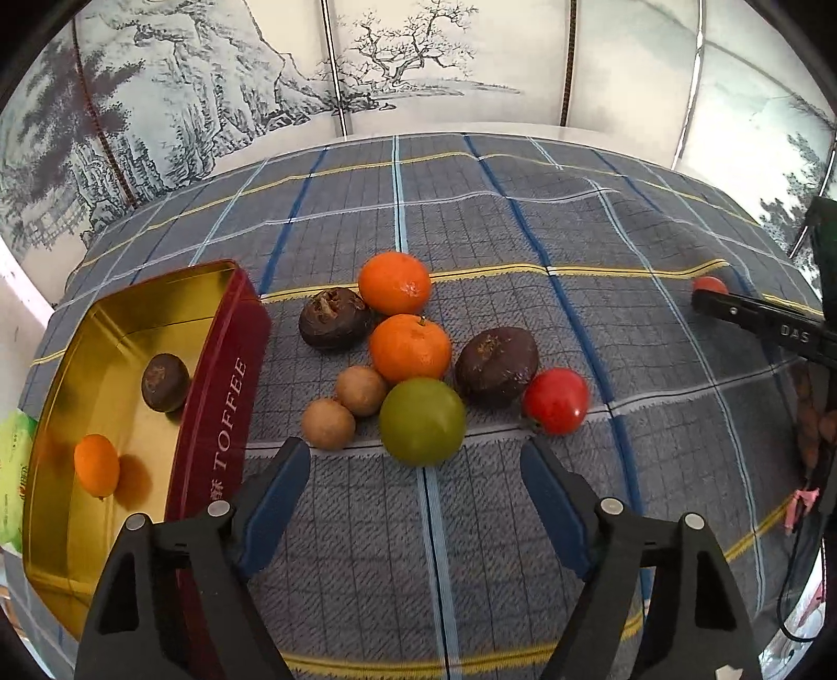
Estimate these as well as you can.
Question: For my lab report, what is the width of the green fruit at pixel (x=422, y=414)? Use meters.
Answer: Approximately 0.034 m.

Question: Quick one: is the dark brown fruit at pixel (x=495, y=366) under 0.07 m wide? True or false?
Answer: True

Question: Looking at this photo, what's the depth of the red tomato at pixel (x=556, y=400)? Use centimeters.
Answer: Maybe 13.0 cm.

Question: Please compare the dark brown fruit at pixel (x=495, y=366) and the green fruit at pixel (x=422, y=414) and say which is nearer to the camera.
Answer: Should be the green fruit.

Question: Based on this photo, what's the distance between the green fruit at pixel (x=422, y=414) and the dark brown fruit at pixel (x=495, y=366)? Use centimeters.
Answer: roughly 4.3 cm

